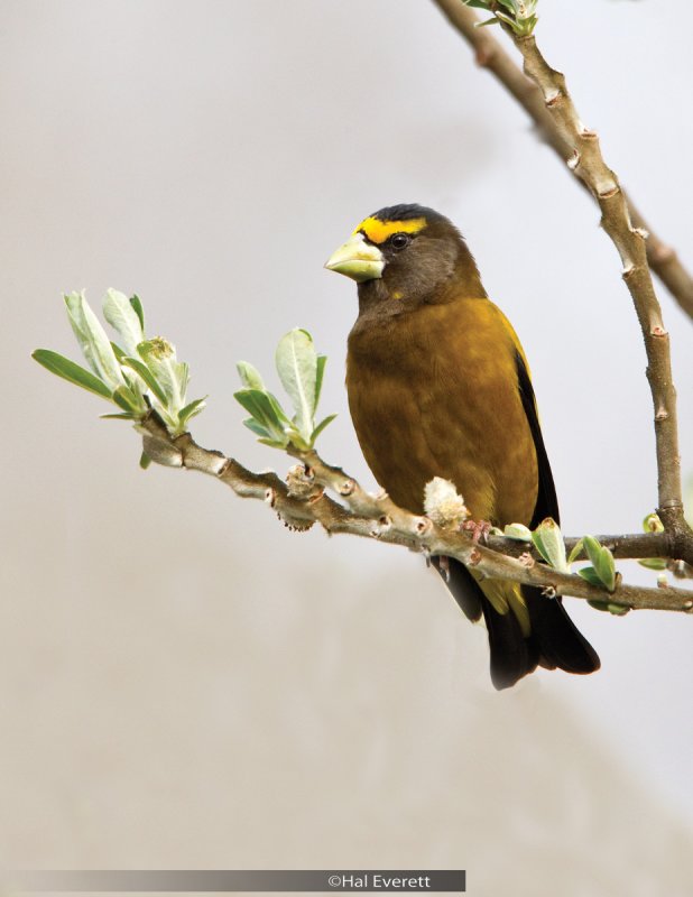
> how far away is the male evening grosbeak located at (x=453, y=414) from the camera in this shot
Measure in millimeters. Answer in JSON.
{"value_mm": 524}
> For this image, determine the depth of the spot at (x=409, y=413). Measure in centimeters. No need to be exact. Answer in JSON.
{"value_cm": 53}
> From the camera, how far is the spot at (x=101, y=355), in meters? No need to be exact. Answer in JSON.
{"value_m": 0.34}
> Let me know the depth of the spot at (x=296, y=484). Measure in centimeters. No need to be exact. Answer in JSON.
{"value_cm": 33}
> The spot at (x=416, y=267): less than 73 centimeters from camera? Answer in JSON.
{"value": true}
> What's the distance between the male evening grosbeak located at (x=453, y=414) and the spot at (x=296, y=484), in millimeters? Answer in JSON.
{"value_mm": 198}
